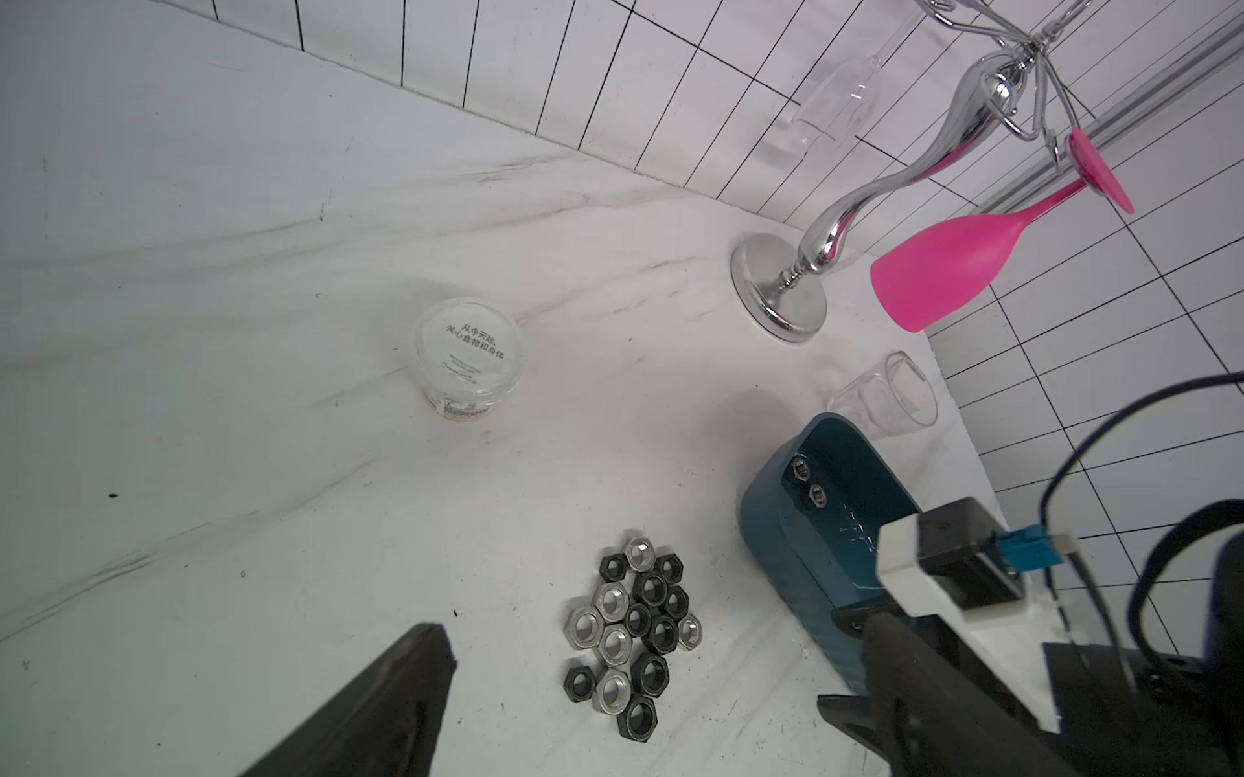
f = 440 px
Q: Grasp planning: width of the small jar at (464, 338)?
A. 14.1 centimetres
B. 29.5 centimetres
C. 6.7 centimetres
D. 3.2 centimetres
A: C
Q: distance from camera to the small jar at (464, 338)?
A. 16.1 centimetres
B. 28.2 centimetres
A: B
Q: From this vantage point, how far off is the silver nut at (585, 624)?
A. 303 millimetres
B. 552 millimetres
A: A
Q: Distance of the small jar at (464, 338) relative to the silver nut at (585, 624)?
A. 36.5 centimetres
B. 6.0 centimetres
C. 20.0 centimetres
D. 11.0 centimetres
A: C
